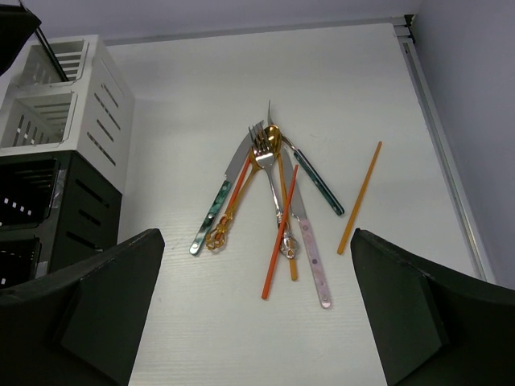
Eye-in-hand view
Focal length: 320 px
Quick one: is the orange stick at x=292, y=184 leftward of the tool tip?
Nope.

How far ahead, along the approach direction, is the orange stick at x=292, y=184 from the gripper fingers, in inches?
About 8.7 inches, forward only.

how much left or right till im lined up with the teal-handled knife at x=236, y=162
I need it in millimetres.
It comes to 28 millimetres to the left.

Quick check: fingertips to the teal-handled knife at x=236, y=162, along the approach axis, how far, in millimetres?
Estimated 262 millimetres.

